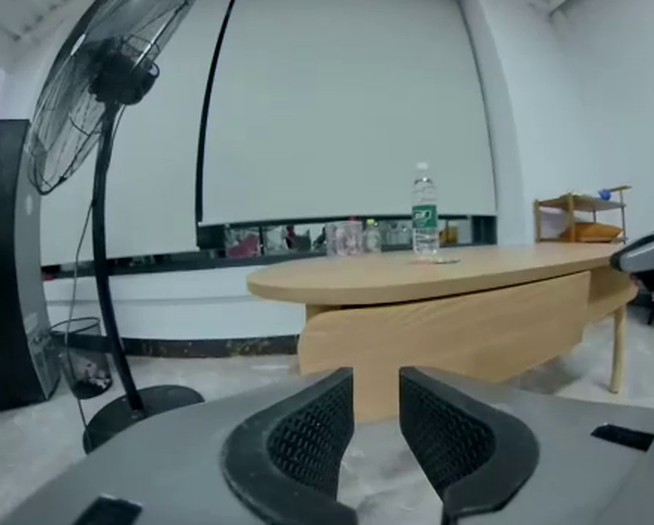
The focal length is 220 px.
- the spot at pixel (204, 79) depth: 1.05 m
- depth of the spot at pixel (413, 121): 1.09 m
- farther from viewpoint the spot at pixel (417, 236) vs the spot at pixel (529, 109): The spot at pixel (529, 109)
- the spot at pixel (410, 146) → the spot at pixel (568, 287) length: 1.16 m
- the spot at pixel (347, 172) range from camera: 1.12 m
- camera depth of the spot at pixel (410, 146): 1.11 m
- range to the spot at pixel (568, 287): 0.19 m
